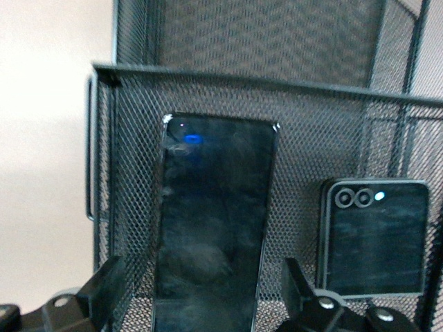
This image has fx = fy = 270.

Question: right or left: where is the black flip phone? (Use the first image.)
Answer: Right

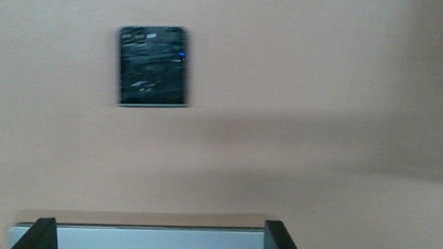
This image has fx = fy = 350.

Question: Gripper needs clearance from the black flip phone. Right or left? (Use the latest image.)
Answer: Right

